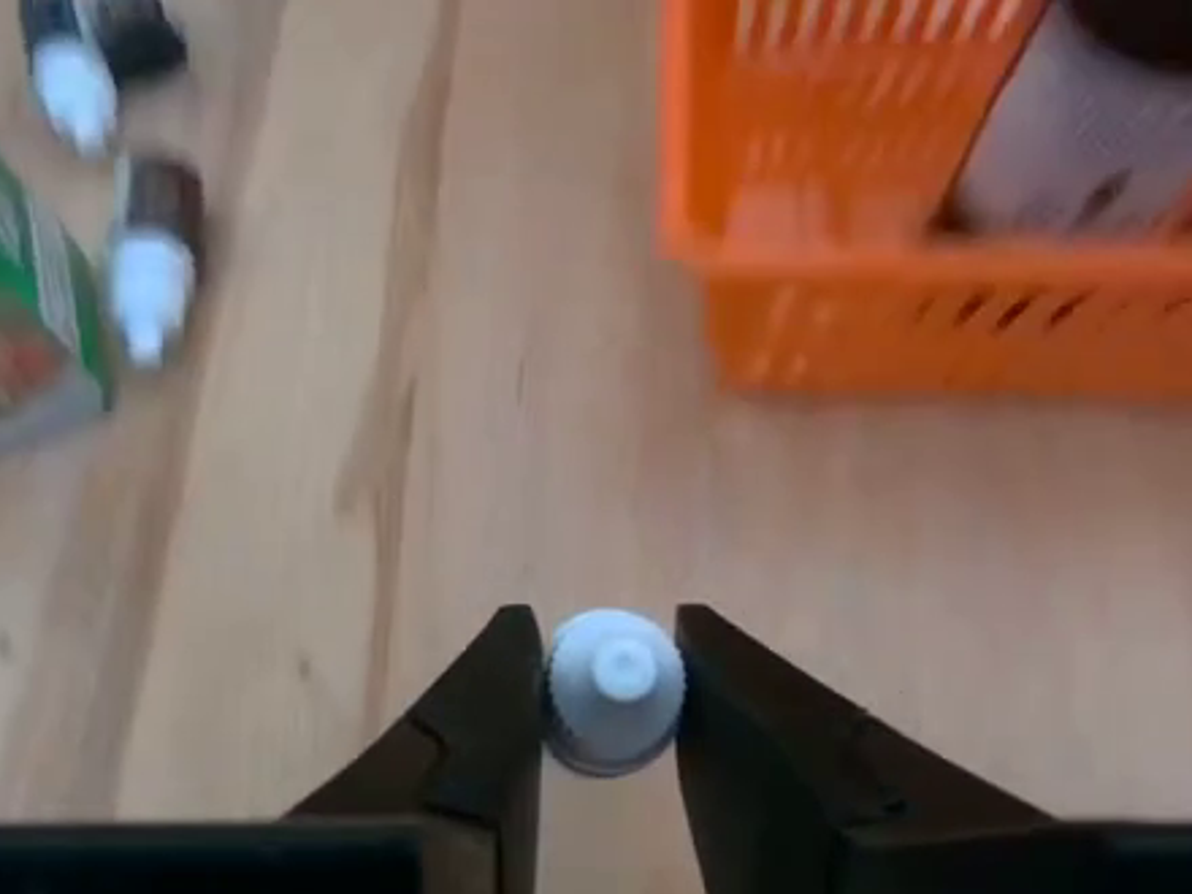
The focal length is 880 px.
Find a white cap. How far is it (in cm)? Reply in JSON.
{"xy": [613, 673], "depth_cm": 8.8}
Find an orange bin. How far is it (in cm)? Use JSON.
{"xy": [824, 93], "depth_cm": 19.8}
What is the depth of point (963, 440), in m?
0.166
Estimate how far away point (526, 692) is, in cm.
8.1
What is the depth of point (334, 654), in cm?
16.4
